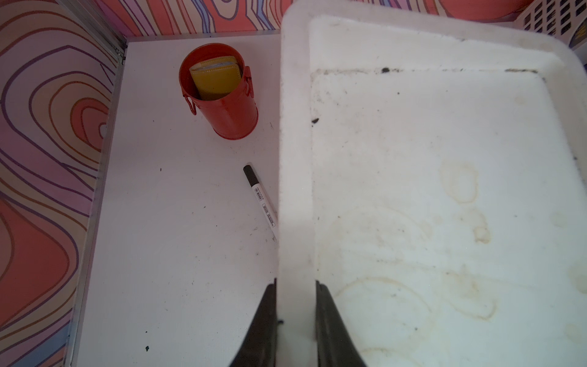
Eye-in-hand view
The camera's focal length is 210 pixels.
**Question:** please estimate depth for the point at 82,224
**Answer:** Roughly 384 millimeters from the viewpoint.

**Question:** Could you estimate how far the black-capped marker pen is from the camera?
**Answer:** Close to 348 millimeters.

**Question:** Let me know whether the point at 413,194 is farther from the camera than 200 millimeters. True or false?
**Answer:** false

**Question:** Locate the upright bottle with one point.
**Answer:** I don't see an upright bottle.

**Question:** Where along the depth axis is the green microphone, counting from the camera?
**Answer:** I can't spot any green microphone.

